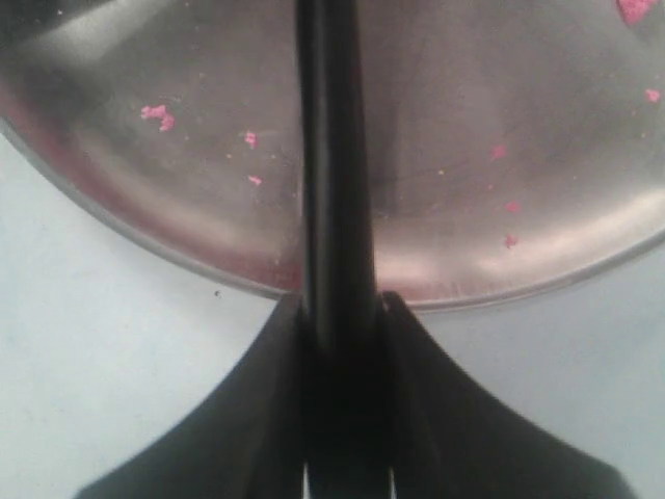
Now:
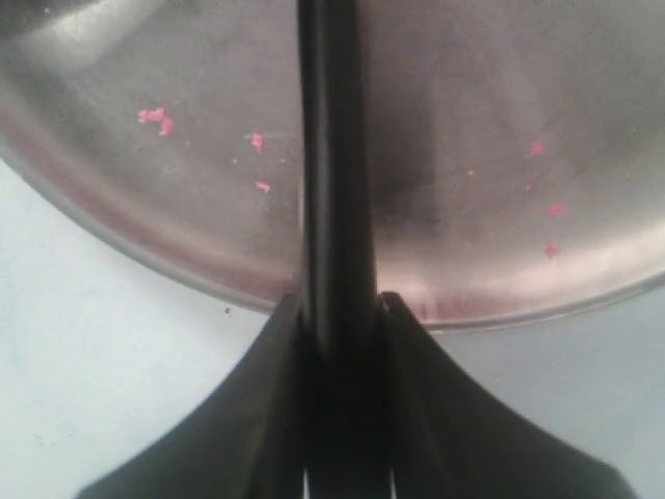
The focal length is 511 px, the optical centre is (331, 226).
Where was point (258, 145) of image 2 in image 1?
[251, 142]
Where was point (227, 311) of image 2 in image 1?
[216, 293]
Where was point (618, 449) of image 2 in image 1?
[554, 420]
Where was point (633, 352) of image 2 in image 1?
[566, 335]
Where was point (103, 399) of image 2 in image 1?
[96, 374]
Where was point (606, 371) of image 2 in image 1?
[543, 351]
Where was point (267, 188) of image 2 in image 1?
[258, 182]
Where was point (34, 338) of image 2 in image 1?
[33, 317]
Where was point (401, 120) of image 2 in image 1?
[374, 129]
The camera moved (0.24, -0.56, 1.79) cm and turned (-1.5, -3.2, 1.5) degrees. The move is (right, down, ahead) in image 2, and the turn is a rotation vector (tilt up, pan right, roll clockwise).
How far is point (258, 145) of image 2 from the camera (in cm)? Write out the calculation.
Match in image 1: (251, 142)
Lens distortion: small
Corrected for the turn = (251, 142) rotated by (1.5, 3.2, -1.5) degrees = (277, 131)
Disparity in x = 277 - 258 = 19 px
Pixels from centre = 277 - 331 = -54 px
Depth = (focal length × move right - pixels from centre × move ahead) / disparity = (511 × 0.24 - (-54) × 1.79) / 19 = (122.64 - (-96.66)) / 19 = 219.3 / 19 = 11.5 cm
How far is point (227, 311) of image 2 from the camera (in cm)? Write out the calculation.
Match in image 1: (216, 293)
Lens distortion: small
Corrected for the turn = (216, 293) rotated by (1.5, 3.2, -1.5) degrees = (248, 281)
Disparity in y = 281 - 311 = -30 px
Pixels from centre = 281 - 226 = 55 px
Depth = (focal length × move down - pixels from centre × move ahead) / disparity = (511 × (-0.56) - 55 × 1.79) / (-30) = (-286.16 - 98.45) / (-30) = -384.61 / (-30) = 12.8 cm
